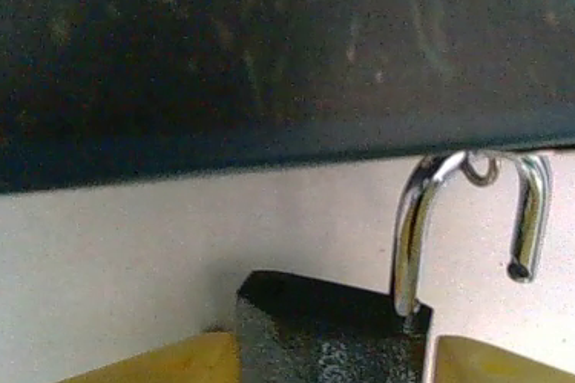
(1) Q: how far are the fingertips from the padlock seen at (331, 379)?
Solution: The padlock seen at (331, 379) sits 0.003 m from the gripper's fingertips.
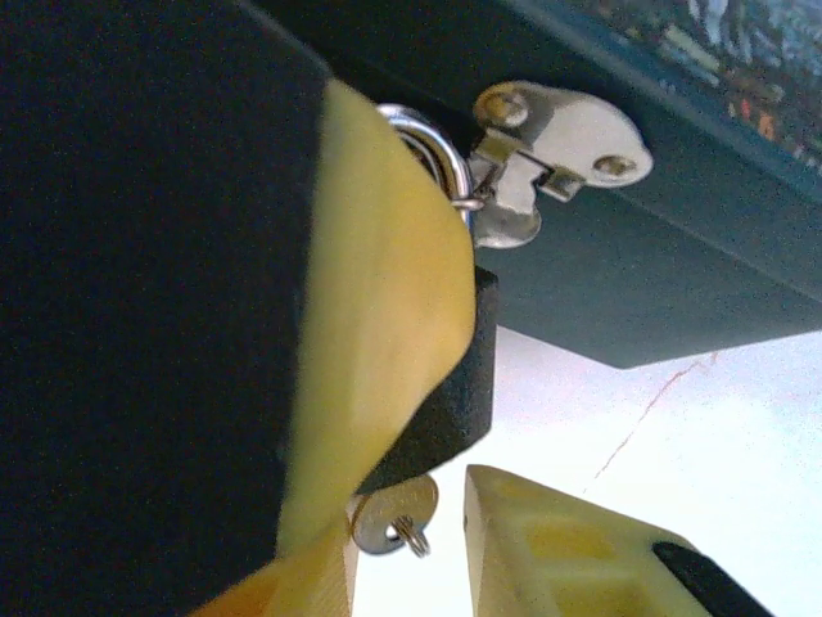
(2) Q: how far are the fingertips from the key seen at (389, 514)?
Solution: The key seen at (389, 514) sits 0.010 m from the gripper's fingertips.
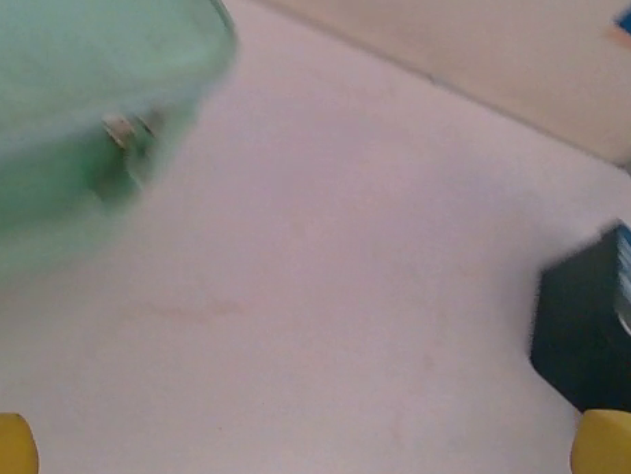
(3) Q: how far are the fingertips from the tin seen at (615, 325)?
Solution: The tin seen at (615, 325) sits 0.323 m from the gripper's fingertips.
